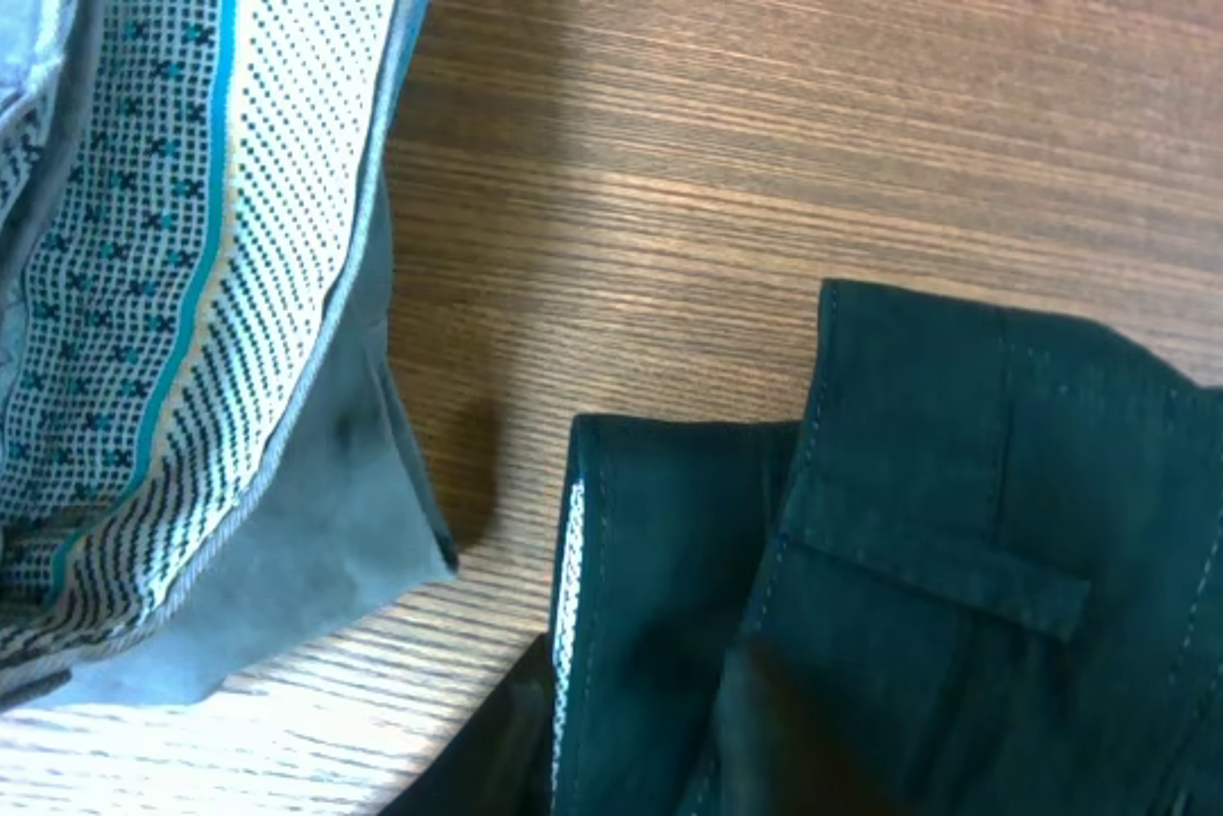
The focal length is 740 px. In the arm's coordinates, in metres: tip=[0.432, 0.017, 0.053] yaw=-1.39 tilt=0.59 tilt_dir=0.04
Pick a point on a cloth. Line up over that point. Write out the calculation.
Cloth: pixel (1038, 599)
Going straight down, the gripper lands at: (631, 636)
Error right in the picture ~ 0.078 m
Error up in the picture ~ 0.005 m
Picture right, in the arm's axes = (cos(yaw), sin(yaw)) = (cos(-1.39), sin(-1.39)) = (0.180, -0.984)
Picture up, in the arm's axes = (-sin(yaw), cos(yaw)) = (0.984, 0.180)
Move = error right * picture right + error up * picture up = 0.078 * (0.180, -0.984) + 0.005 * (0.984, 0.180) = (0.019, -0.076) m
Target = tip + move = (0.432, 0.017) + (0.019, -0.076) = (0.451, -0.059) m
Length of the move = sqrt(0.019**2 + (-0.076)**2) = 0.078 m
Lined up already (within 0.02 m)? 0.078 >= 0.02, so no
